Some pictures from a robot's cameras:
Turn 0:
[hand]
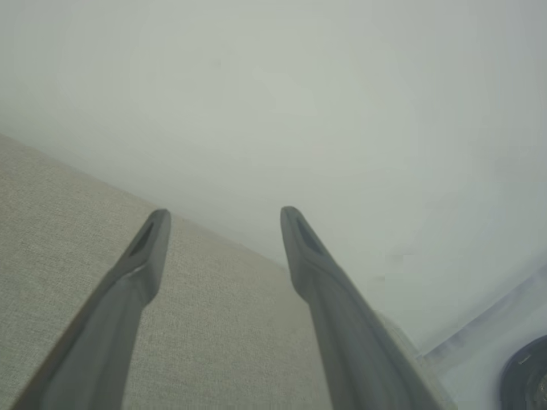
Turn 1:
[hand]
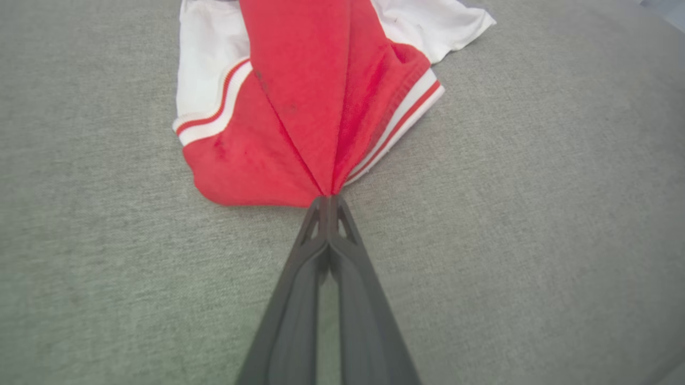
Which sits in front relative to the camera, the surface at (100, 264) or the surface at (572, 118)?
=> The surface at (100, 264)
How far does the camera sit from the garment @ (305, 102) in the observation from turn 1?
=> 0.120 m
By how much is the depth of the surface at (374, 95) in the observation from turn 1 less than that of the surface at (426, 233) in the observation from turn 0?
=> 0.737 m
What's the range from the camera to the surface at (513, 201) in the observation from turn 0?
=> 0.871 m
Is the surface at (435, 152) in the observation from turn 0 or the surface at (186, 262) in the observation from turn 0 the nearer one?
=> The surface at (186, 262) in the observation from turn 0
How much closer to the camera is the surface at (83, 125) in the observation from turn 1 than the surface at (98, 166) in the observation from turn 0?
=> 0.430 m
